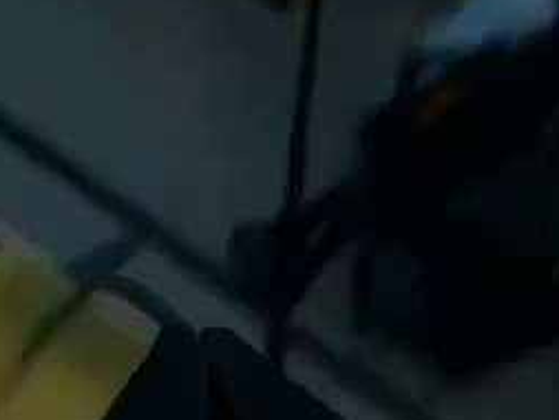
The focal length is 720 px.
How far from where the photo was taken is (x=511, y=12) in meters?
3.338

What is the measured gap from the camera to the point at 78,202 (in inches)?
61.65

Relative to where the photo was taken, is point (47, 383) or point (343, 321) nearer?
point (47, 383)

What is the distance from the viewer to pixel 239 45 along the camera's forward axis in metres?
2.539

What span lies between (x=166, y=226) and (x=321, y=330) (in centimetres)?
51.2

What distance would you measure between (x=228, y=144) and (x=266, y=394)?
2.060 m

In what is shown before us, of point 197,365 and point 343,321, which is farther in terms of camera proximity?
point 343,321

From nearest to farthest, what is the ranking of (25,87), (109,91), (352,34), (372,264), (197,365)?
1. (197,365)
2. (25,87)
3. (109,91)
4. (372,264)
5. (352,34)

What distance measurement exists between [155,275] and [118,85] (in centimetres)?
59.2

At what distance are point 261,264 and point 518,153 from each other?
678 millimetres

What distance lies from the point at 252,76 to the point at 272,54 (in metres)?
0.248

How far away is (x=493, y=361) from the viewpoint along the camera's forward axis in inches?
87.34

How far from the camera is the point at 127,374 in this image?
286 mm

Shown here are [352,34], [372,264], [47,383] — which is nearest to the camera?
[47,383]

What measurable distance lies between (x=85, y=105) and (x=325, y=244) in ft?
2.334

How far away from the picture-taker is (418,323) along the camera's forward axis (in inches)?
85.57

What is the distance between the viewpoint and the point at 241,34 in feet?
8.521

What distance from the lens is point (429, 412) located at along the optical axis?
2081 millimetres

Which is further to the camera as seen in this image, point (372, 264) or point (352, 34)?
point (352, 34)

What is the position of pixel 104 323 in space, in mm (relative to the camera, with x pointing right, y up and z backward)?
(-67, -44, -268)

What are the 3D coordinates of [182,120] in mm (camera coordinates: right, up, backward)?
(-282, 253, -2032)

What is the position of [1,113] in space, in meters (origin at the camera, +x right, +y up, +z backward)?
(-0.628, 0.219, -1.543)

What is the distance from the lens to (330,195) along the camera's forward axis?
1.914 metres
